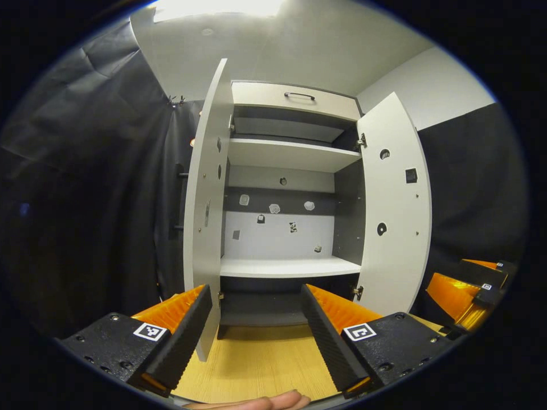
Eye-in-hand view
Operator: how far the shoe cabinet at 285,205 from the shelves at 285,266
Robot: 187 millimeters
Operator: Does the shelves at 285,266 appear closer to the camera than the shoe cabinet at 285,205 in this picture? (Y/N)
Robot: Y
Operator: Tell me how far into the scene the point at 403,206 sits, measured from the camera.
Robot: 221 millimeters
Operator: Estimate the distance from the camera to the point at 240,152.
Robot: 360 millimeters
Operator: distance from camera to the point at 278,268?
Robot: 338 millimeters
